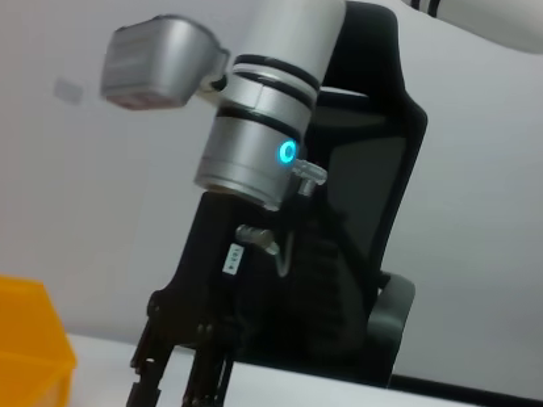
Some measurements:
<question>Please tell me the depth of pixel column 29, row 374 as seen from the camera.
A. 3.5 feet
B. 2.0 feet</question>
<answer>B</answer>
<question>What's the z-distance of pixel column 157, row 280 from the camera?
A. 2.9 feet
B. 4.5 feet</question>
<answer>A</answer>
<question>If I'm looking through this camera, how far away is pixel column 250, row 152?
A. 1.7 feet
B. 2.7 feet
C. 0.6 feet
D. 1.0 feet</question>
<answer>A</answer>
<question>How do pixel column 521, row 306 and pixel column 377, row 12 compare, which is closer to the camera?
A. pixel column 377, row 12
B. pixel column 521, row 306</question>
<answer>A</answer>
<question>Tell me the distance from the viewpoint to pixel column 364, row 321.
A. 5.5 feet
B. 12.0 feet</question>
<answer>A</answer>
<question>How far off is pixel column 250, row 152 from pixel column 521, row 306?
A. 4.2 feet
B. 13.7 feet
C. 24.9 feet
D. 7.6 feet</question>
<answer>D</answer>
